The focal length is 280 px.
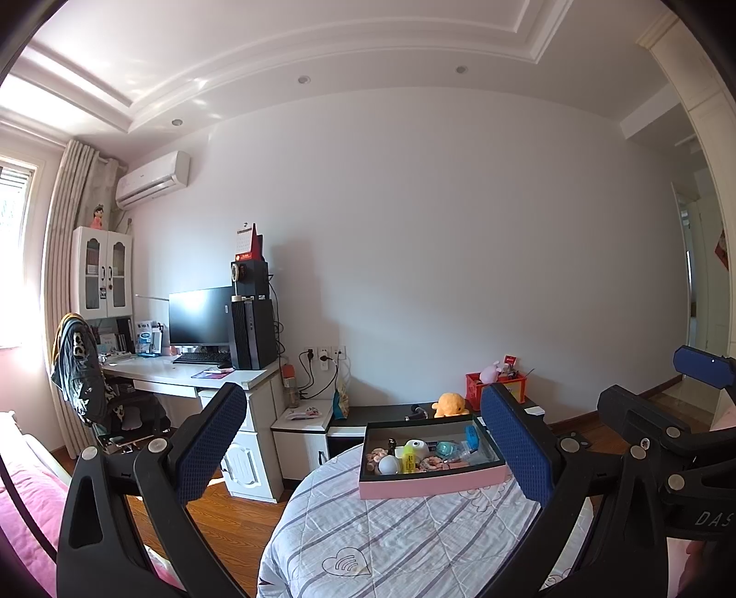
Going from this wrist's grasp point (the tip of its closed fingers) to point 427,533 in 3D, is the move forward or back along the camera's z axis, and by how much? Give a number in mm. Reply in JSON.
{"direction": "forward", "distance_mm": 200}

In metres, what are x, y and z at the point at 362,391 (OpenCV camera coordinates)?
(0.005, 0.551, 1.705)

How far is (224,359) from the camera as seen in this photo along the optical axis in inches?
61.75

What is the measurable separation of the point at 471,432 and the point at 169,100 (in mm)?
2546

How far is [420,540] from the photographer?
31.6 cm

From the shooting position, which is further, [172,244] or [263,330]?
[172,244]

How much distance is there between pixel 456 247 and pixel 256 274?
1186 mm

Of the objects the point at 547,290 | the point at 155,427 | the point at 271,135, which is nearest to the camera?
the point at 155,427

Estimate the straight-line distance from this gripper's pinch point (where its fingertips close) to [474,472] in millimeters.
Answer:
463

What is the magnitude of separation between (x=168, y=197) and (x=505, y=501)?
2.661 metres

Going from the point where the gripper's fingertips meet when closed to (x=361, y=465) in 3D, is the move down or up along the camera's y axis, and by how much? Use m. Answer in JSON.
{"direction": "down", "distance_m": 0.283}

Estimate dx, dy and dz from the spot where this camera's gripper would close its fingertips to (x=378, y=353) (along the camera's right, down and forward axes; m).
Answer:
(0.103, 0.270, 1.565)

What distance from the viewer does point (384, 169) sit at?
1690mm

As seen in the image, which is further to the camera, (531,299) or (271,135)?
(271,135)

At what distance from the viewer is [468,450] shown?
0.525 metres

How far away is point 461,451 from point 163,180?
96.68 inches

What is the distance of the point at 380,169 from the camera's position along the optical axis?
5.551 feet

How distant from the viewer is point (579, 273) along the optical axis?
62.13 inches

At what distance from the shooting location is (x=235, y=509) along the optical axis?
111.6 cm

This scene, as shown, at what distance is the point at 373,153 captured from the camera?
1694mm

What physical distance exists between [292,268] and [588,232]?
215.5 cm

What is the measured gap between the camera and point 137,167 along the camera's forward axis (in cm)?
187.9

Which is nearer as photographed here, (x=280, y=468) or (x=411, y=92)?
(x=280, y=468)

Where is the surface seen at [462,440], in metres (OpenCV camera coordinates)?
(0.253, 0.347, 0.620)

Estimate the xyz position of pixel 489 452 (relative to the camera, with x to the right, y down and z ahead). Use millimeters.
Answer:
(275, 323, 504)

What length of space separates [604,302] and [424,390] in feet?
5.075

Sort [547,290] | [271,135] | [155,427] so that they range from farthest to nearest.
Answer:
[271,135] → [547,290] → [155,427]
